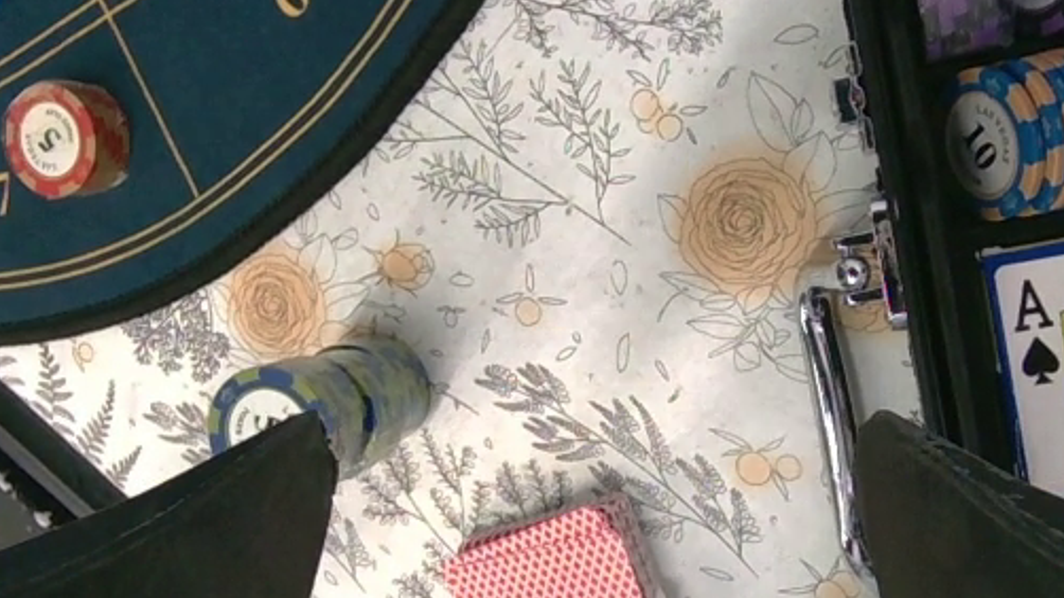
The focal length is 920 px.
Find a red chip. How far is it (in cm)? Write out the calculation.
Location: (66, 134)
Opposite edges: (5, 139), (128, 139)
Span in pixels = 128 - 5 = 123 px
Actual span ≈ 4.4 cm
Distance = focal length * actual span / span in pixels = 920 * 4.4 / 123 = 32.9 cm
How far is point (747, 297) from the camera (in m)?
0.286
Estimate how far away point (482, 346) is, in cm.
31.3
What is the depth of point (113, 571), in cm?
8.5
